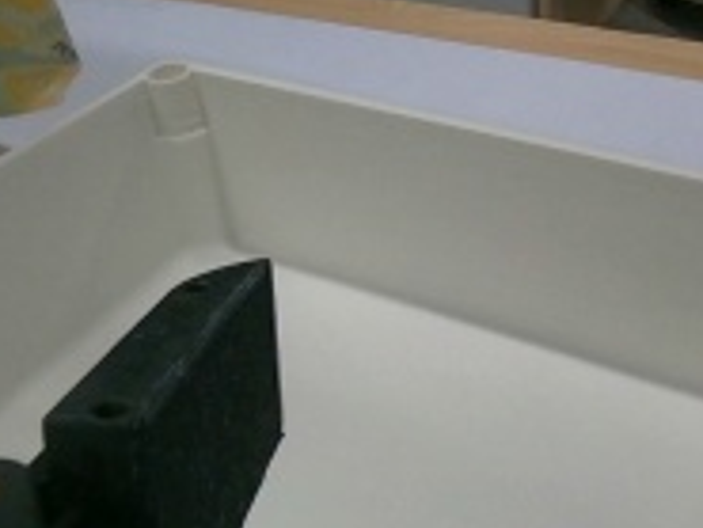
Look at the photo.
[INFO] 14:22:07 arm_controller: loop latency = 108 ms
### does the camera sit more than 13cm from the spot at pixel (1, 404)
Yep

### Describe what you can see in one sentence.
My dark gripper finger is over an empty off-white bin on a pale surface, with a wooden edge behind it and part of a yellowish patterned item at the top left.

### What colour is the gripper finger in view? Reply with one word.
Black

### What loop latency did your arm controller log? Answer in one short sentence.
The logged loop latency was 108 ms.

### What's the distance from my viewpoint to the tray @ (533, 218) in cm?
27.8

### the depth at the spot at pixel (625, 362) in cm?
28.4

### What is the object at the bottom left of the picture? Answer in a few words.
A dark gripper finger

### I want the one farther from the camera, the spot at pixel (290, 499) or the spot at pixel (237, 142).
spot at pixel (237, 142)

